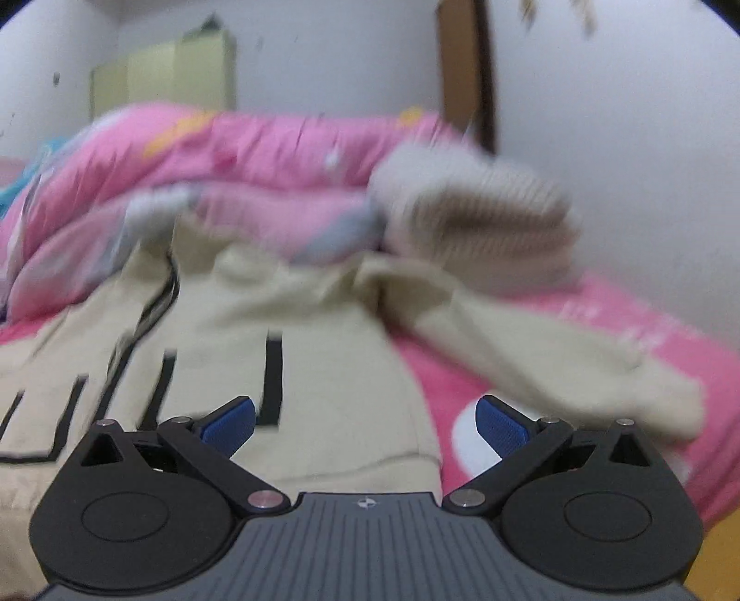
Give the 3D distance separating the spot at (148, 194) and the spot at (390, 181). (in centimetres) No need to be exact. 40 cm
Please identify which of the spot at (148, 194) and the spot at (423, 342) is nearest the camera. the spot at (423, 342)
Tell me how far into the scene the spot at (366, 370) sits, measured from the camera. (in centimetres) No need to be exact. 27 cm
Looking at this photo, what's the depth of the spot at (378, 421) (centimetres)? No need to be exact. 22 cm
does the spot at (576, 443) sit closer to the lens than the spot at (149, 197) does
(Y/N) Y
So how far away from us is the spot at (390, 181) in this picture (centimetres)? No need to be exact. 44 cm
Length of the straight line joining the spot at (366, 370) and the spot at (423, 342) (centimetres)? No need to be exact. 8 cm
Find the real distance, not the image one, between the spot at (576, 443) and the spot at (149, 197). (in centimetres) No need to be exact. 62 cm
